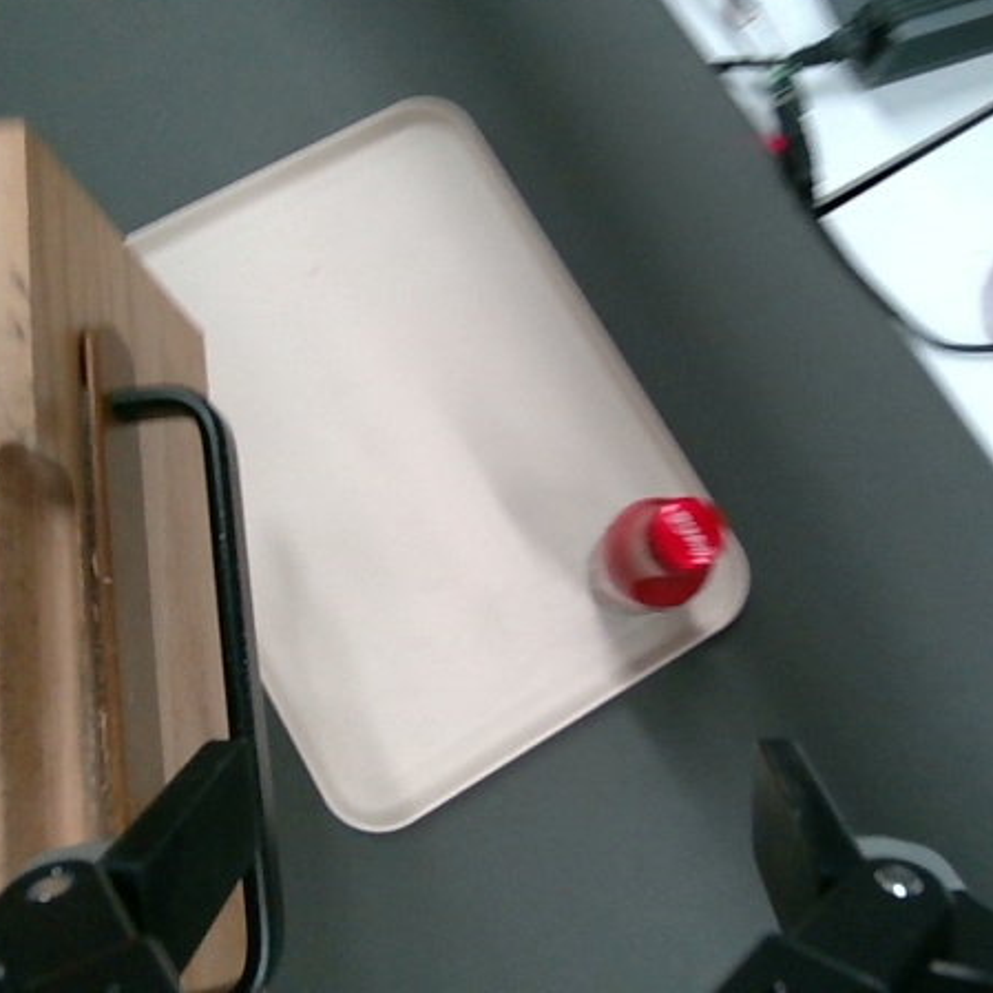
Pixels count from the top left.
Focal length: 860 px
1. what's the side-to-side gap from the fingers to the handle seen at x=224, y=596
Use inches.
Left by 2.8 in.
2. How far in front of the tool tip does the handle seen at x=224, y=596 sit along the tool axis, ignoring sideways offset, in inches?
2.3 in.
